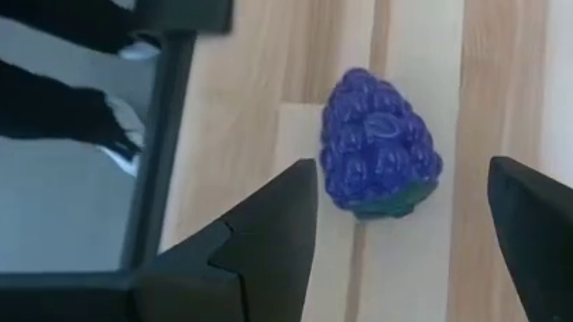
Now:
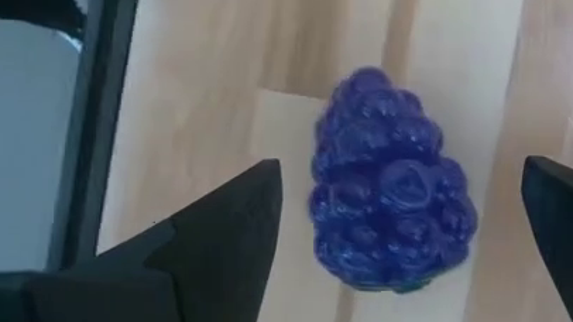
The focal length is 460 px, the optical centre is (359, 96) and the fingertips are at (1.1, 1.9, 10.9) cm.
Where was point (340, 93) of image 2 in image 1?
[337, 85]
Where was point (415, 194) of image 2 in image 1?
[389, 131]
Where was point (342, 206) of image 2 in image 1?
[341, 148]
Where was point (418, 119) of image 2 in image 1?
[390, 91]
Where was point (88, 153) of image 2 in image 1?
[154, 170]
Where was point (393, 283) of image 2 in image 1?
[379, 198]
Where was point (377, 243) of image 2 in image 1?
[365, 168]
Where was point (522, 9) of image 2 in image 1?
[463, 26]
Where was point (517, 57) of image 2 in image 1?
[464, 57]
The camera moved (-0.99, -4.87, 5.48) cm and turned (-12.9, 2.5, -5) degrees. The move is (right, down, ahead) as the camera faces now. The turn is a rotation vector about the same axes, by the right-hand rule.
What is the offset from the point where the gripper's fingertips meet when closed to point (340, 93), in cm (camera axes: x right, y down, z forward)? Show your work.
In image 1: (337, 85)
Lens distortion: small
With the camera's turn undone = (337, 85) rotated by (12.9, -2.5, 5) degrees = (321, -24)
Parallax in y = -24 - 93 = -117 px
Pixels from centre = -24 - 96 = -120 px
Depth = (focal length * move down - pixels from centre * move ahead) / parallax = (460 * (-4.87) - (-120) * 5.48) / (-117) = (-2240.2 - (-657.6)) / (-117) = -1582.6 / (-117) = 13.5 cm
Right of the camera = (x - centre x) * depth / focal length = (340 - 359) * 13.5 / 460 = -0.6 cm
Down from the camera = (y - centre y) * depth / focal length = (93 - 96) * 13.5 / 460 = -0.1 cm
Offset = (right, down, depth) - fingertips = (-0.6, -0.1, 13.5) - (1.1, 1.9, 10.9) = (-1.7, -2.0, 2.6) cm
Between the fingers? no
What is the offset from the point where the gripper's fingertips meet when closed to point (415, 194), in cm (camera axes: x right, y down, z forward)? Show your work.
In image 1: (389, 131)
Lens distortion: small
With the camera's turn undone = (389, 131) rotated by (12.9, -2.5, 5) degrees = (370, 29)
Parallax in y = 29 - 194 = -165 px
Pixels from centre = 29 - 96 = -67 px
Depth = (focal length * move down - pixels from centre * move ahead) / parallax = (460 * (-4.87) - (-67) * 5.48) / (-165) = (-2240.2 - (-367.16)) / (-165) = -1873.04 / (-165) = 11.4 cm
Right of the camera = (x - centre x) * depth / focal length = (415 - 359) * 11.4 / 460 = 1.4 cm
Down from the camera = (y - centre y) * depth / focal length = (194 - 96) * 11.4 / 460 = 2.4 cm
Offset = (right, down, depth) - fingertips = (1.4, 2.4, 11.4) - (1.1, 1.9, 10.9) = (0.3, 0.5, 0.5) cm
Between the fingers? yes
